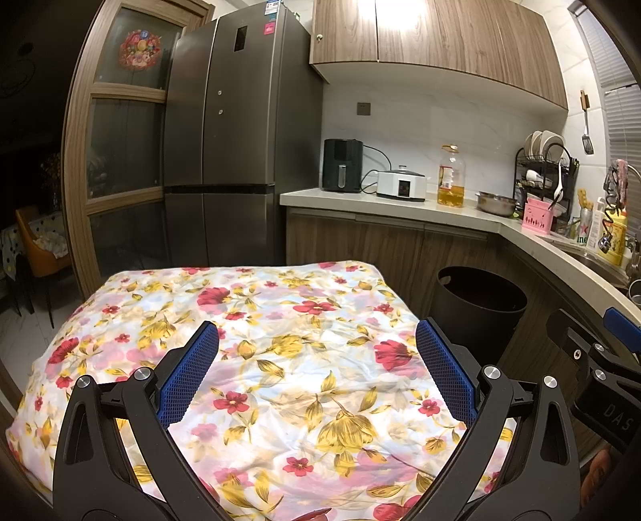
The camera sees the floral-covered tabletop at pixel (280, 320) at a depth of 41.5 centimetres.
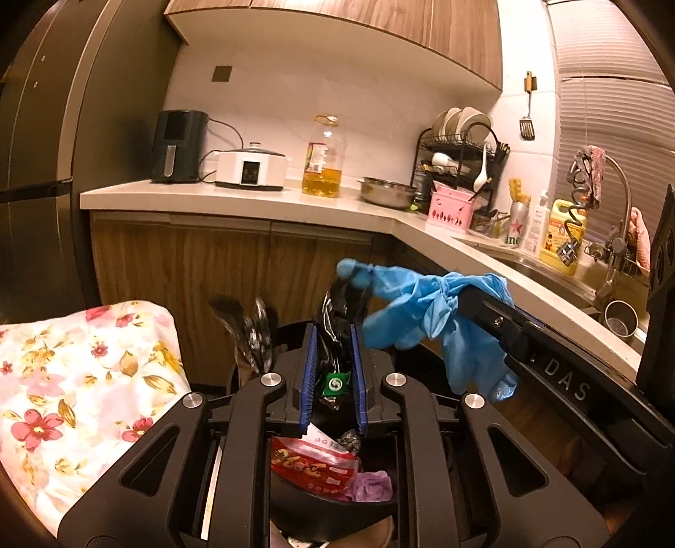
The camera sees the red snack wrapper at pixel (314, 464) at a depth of 26.9 centimetres.
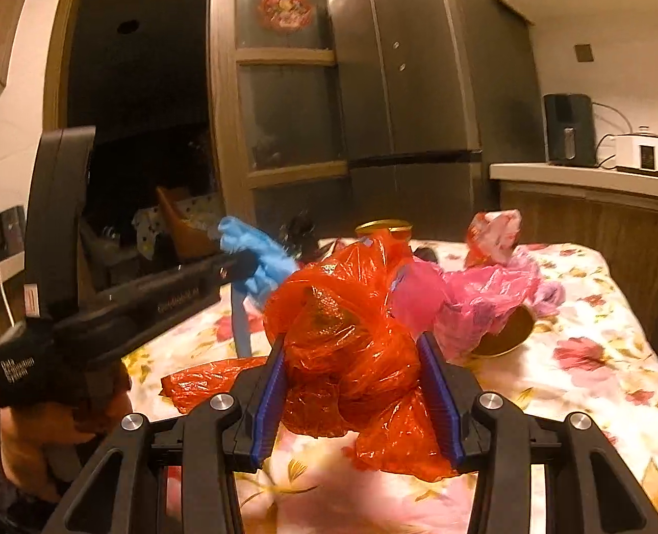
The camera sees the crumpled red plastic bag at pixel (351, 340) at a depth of 9.8 centimetres.
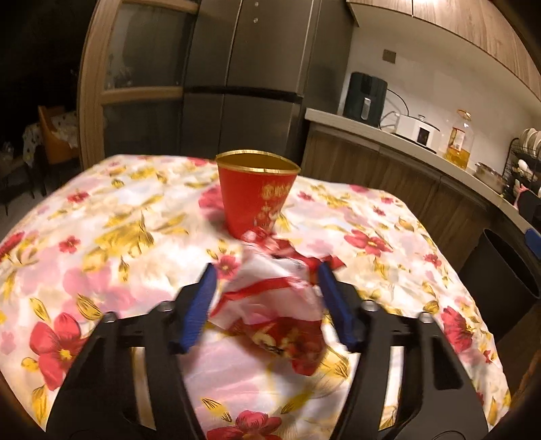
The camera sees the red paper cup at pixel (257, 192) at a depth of 18.8 centimetres.
